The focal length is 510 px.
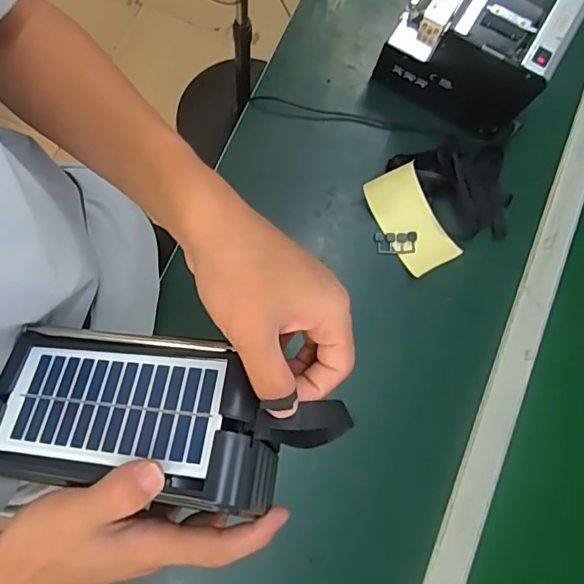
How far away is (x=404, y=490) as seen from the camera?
0.594 meters

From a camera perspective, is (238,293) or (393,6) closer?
(238,293)

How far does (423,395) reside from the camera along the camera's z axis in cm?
61.2

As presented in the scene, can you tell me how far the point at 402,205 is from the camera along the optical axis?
24.23 inches

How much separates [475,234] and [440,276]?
68 millimetres

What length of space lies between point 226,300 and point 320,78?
0.487 metres

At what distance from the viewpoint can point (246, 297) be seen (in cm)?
26.0

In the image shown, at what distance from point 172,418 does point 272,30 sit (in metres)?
1.403

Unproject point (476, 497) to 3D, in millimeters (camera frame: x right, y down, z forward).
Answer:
(199, 220, 598)

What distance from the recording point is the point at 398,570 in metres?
0.586

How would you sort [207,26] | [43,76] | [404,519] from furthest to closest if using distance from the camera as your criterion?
[207,26]
[404,519]
[43,76]

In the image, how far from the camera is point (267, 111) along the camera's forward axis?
2.104 feet

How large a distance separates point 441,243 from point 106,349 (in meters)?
0.433

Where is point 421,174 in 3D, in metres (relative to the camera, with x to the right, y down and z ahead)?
(0.157, -0.145, 0.621)

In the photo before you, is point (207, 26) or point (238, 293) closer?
point (238, 293)

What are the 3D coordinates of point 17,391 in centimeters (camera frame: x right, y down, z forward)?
(-17.2, 6.1, 32.0)

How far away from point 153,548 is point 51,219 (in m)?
0.210

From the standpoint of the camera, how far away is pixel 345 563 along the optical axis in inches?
23.15

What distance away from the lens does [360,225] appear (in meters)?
0.633

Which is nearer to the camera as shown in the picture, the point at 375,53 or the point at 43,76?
the point at 43,76

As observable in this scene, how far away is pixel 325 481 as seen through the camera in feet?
1.953

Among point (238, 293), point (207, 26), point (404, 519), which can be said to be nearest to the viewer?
point (238, 293)

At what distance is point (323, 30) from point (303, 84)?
0.090 meters
